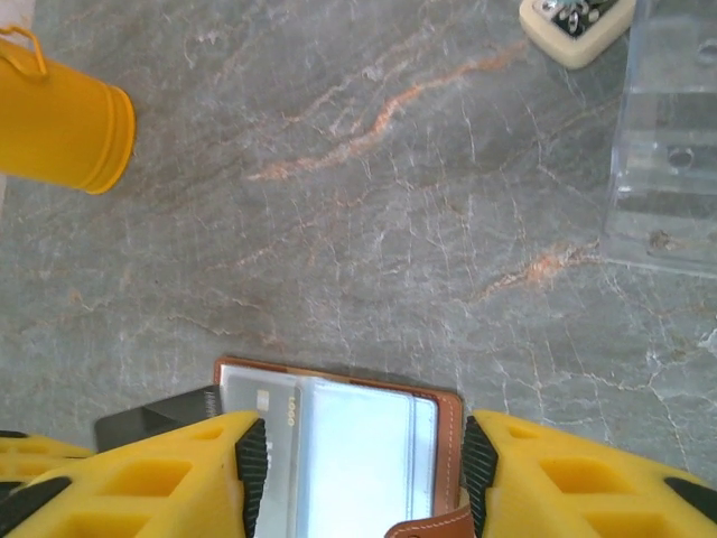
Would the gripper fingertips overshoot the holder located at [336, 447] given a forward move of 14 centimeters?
yes
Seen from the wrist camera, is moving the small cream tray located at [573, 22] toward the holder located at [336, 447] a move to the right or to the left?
left
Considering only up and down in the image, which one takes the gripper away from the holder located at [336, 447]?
up
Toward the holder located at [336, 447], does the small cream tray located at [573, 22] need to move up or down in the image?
down
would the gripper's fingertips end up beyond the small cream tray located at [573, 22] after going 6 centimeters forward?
no
